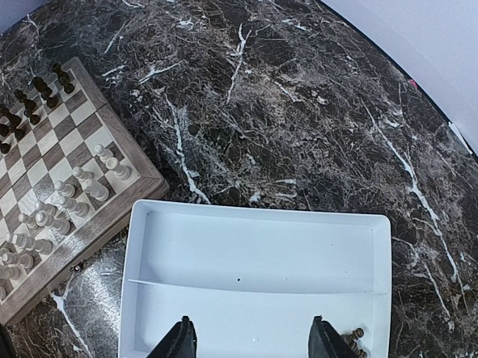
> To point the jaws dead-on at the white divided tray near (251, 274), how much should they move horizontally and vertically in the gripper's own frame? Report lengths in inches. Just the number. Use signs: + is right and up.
(-0.1, -4.2)
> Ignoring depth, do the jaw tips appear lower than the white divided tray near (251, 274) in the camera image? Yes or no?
Yes
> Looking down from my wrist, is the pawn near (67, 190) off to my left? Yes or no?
Yes
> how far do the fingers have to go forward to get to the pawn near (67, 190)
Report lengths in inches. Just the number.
7.0
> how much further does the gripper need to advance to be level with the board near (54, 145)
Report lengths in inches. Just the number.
8.9
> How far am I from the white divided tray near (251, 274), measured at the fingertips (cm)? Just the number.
18.7
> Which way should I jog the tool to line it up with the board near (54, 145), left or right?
left
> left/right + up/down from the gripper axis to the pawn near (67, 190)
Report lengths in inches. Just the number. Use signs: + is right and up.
(-8.1, -0.9)
